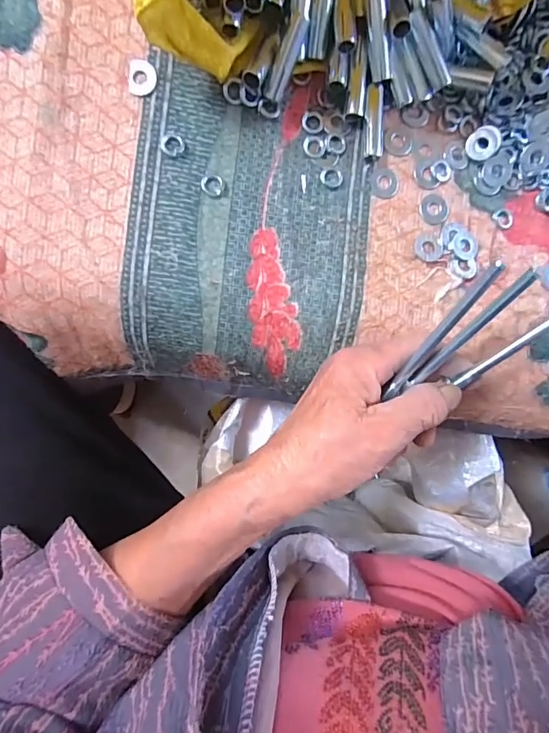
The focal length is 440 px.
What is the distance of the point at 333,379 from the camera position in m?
0.230

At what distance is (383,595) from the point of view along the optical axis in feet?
1.004

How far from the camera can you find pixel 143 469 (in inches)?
13.93

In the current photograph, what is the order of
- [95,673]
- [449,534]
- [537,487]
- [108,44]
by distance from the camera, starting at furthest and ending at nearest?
[537,487] → [449,534] → [108,44] → [95,673]

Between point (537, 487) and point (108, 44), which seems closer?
point (108, 44)

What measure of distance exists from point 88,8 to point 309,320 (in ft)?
0.692

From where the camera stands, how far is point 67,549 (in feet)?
0.782

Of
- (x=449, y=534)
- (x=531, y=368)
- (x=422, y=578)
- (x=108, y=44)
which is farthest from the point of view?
(x=449, y=534)

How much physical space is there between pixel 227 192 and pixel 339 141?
77 mm

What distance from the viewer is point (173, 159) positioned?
9.86 inches

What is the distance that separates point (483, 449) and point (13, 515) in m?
0.352

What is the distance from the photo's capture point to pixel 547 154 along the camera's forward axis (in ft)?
0.905

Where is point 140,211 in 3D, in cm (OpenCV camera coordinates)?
(-7.6, -8.8, 24.9)

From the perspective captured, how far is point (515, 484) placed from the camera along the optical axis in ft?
2.775

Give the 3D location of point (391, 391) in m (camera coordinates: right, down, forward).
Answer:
(0.065, 0.014, 0.240)

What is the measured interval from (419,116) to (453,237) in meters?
0.080

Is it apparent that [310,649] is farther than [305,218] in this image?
No

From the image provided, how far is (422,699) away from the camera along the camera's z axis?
0.218m

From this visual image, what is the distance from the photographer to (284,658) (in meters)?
0.221

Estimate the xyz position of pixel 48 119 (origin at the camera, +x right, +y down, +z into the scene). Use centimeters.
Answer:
(-12.4, -13.5, 23.9)

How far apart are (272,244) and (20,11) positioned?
183mm

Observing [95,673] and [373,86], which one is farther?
[373,86]

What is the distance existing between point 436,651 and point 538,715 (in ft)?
0.197
